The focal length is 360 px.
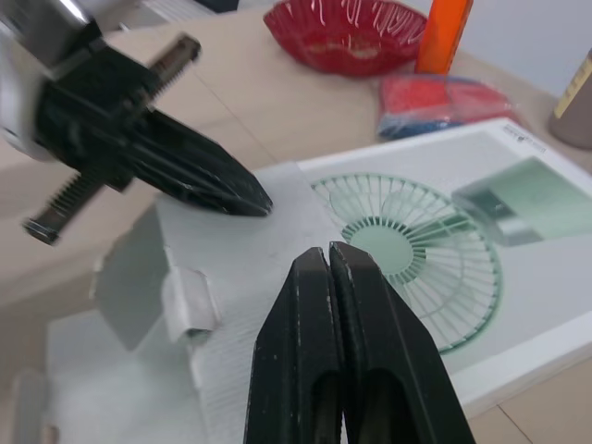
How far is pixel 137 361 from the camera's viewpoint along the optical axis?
0.710ft

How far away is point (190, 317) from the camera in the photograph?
141mm

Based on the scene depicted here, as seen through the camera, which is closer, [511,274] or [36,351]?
[511,274]

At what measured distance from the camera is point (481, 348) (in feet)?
0.471

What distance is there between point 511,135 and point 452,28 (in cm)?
25.6

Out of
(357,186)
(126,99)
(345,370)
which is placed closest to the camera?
(345,370)

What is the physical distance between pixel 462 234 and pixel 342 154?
87 millimetres

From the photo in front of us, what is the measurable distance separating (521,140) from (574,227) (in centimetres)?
8.2

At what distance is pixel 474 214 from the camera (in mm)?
195

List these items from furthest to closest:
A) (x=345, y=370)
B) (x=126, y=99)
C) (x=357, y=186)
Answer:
(x=357, y=186) > (x=126, y=99) > (x=345, y=370)

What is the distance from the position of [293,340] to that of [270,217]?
4.84 inches

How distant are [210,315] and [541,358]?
13.3cm

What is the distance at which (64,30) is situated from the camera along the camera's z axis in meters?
0.136

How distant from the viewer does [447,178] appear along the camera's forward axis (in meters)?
0.216

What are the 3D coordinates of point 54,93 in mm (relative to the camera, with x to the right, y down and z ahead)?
(-103, -55, 150)

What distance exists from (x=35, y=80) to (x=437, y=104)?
363 mm

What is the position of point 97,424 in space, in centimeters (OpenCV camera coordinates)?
(-10.9, 10.8, 19.3)

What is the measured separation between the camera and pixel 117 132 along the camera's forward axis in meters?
0.160

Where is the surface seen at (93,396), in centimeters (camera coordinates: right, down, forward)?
(-11.6, 9.7, 20.2)

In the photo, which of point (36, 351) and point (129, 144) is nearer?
point (129, 144)

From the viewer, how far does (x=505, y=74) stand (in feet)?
1.794

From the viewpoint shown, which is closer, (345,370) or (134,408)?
(345,370)

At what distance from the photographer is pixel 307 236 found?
0.573 ft
